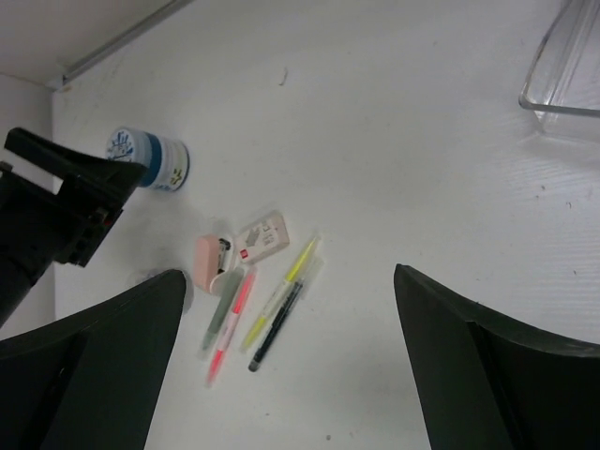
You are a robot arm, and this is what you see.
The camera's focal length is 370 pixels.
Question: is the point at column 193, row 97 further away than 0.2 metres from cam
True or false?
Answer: True

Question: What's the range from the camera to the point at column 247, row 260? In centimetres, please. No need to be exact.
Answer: 37 centimetres

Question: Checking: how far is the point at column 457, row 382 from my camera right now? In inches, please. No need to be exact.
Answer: 4 inches

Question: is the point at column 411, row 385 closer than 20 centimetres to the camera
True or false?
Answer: False

